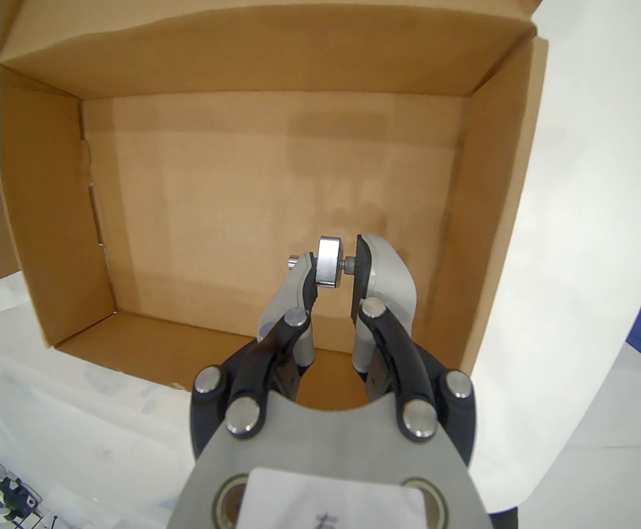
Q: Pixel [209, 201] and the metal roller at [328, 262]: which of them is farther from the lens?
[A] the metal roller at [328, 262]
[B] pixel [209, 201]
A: B
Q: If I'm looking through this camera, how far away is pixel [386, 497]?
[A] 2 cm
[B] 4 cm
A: B
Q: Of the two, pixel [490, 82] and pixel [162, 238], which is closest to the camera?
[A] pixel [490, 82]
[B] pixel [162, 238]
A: A
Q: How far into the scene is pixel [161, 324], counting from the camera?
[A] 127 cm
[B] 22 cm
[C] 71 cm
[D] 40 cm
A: B
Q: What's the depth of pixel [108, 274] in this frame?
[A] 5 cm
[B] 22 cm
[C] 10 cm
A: B
